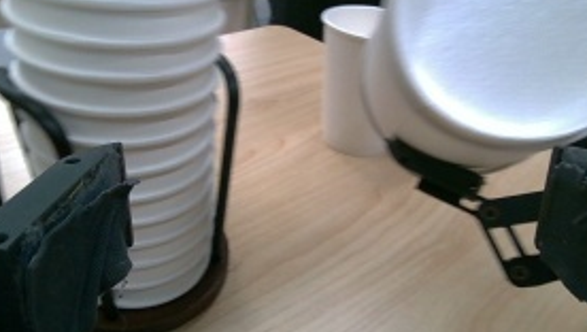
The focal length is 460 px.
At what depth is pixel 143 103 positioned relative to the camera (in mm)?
177

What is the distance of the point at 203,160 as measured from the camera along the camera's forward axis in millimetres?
220

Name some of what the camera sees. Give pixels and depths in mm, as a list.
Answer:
- held cup (526,20): 127 mm

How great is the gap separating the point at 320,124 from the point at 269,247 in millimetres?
176

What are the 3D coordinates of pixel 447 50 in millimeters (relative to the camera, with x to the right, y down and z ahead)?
(43, -32, 129)

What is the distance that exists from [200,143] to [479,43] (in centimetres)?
12.9

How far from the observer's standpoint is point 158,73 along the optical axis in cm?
17.2

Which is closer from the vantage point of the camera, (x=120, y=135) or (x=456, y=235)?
(x=120, y=135)

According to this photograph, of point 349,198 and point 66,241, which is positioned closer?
point 66,241

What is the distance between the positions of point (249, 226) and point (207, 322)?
80 mm

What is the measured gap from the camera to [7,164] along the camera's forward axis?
0.345m

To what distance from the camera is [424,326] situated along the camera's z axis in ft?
0.863

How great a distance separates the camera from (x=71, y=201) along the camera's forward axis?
7.6 centimetres

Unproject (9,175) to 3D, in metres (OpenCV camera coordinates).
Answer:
(-0.208, 0.007, 0.334)

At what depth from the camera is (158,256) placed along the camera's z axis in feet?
0.737

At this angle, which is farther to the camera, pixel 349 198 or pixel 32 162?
pixel 349 198

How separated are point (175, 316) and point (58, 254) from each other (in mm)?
185

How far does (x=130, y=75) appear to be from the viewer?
0.167 m
